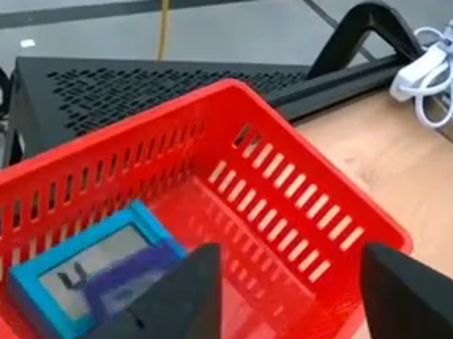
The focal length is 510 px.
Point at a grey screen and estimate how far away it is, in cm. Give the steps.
Pixel: (93, 270)
Opposite edges: (56, 300), (145, 241)
Size in pixels = sqrt((145 - 56)^2 + (300 - 241)^2) = 107 px
Actual size: about 4.2 cm
Depth = focal length * actual size / size in pixels = 510 * 4.2 / 107 = 20.0 cm
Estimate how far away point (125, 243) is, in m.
0.208
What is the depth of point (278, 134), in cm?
23.6
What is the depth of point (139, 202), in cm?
21.9
